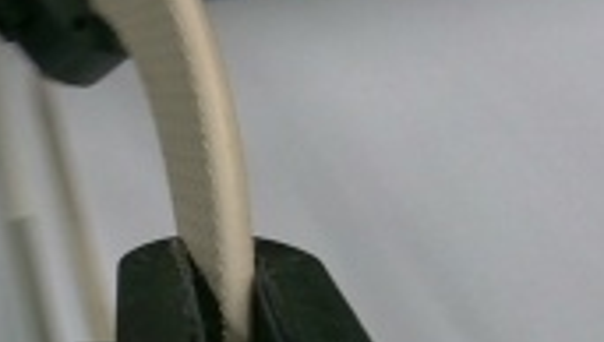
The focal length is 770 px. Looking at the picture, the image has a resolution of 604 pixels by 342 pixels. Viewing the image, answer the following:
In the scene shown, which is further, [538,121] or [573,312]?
[538,121]

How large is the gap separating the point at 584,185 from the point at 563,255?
41mm

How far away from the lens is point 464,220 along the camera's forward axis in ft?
0.99

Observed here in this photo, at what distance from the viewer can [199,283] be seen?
9.5cm

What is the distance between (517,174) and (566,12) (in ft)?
0.41

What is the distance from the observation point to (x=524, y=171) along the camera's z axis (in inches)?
12.89

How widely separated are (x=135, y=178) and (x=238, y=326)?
20.9cm

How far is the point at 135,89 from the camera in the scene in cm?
32.7

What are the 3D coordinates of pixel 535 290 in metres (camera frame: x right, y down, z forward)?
(0.079, 0.042, 0.284)

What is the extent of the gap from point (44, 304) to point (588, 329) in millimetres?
182

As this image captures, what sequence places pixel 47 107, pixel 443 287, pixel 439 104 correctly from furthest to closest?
pixel 439 104 > pixel 47 107 > pixel 443 287

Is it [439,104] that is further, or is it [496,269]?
[439,104]

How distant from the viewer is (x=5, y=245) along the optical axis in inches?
10.12

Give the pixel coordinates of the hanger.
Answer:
(203, 100)

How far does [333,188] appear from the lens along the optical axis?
303mm

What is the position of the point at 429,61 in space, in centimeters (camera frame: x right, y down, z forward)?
(5.4, -4.8, 37.0)

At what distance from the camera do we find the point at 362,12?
0.39 m

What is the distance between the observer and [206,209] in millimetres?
94
